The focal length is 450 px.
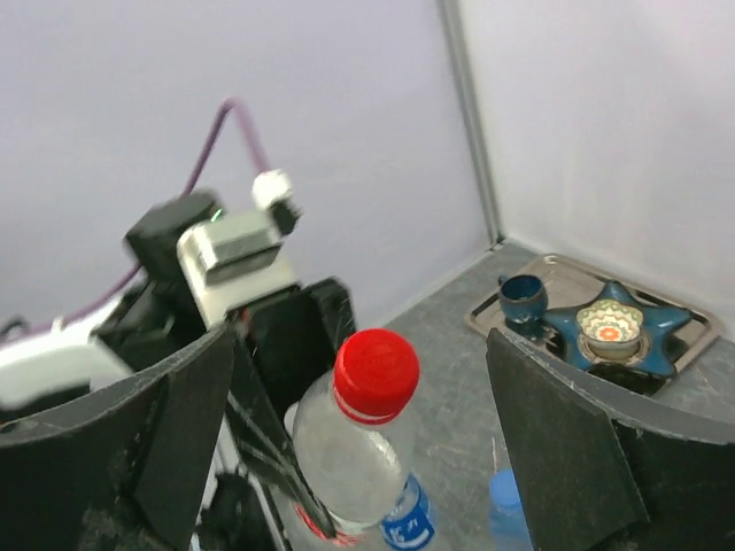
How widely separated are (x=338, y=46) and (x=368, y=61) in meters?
0.062

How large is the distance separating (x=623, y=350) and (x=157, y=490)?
29.52 inches

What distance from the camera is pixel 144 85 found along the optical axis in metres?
0.652

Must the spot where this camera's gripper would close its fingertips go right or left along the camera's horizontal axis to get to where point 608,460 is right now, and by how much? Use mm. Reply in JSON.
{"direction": "right", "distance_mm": 44}

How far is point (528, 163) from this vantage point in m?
0.882

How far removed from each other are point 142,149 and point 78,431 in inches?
28.10

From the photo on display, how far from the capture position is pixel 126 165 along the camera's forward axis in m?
0.680

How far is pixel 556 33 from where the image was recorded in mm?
684

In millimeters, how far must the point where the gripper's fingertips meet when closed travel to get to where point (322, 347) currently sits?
143

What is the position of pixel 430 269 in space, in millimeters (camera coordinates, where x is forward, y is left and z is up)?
(1052, -151, 17)

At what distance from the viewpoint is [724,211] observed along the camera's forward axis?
2.002 feet

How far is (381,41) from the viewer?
2.605ft

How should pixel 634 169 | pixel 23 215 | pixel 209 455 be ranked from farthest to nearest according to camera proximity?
pixel 634 169, pixel 23 215, pixel 209 455

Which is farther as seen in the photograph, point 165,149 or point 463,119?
point 463,119

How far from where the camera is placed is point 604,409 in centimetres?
8.2

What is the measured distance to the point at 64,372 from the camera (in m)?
0.395

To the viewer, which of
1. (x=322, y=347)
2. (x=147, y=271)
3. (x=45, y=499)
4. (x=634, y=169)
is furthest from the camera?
(x=634, y=169)

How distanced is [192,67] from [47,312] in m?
0.447

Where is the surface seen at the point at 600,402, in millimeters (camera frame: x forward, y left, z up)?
(85, -45, -24)

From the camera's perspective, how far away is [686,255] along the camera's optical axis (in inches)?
27.44

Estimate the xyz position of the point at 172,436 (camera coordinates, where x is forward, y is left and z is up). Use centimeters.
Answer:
(10.2, 4.4, -3.7)

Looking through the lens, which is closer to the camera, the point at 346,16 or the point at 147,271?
the point at 147,271

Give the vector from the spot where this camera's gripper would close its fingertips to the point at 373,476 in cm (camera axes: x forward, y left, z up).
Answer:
(7.2, -0.6, -7.8)

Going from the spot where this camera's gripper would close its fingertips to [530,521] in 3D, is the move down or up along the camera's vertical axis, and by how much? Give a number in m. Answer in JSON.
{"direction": "down", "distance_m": 0.042}

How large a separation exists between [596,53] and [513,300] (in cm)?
42.3

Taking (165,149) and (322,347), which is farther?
(165,149)

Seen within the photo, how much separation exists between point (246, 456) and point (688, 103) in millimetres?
668
